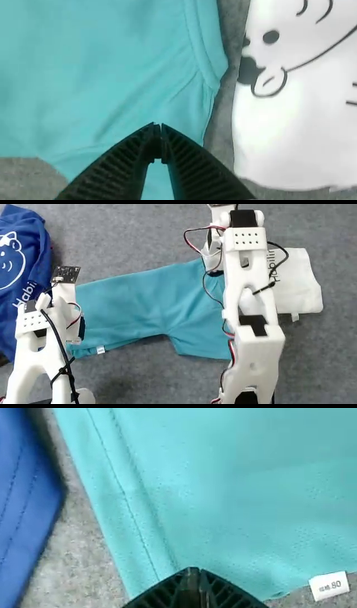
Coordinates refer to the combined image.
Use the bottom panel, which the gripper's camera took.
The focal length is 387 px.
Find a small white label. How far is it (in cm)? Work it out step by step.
Position in the image: (329, 587)
Opposite edges: (310, 590), (346, 580)
Apparent size = √((346 − 310)² + (590 − 580)²) = 37 px
Real size ≈ 1.5 cm
Depth = focal length × real size / apparent size = 387 × 1.5 / 37 = 15.7 cm
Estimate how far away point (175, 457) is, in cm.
14.0
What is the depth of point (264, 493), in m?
0.143
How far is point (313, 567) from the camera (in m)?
0.153
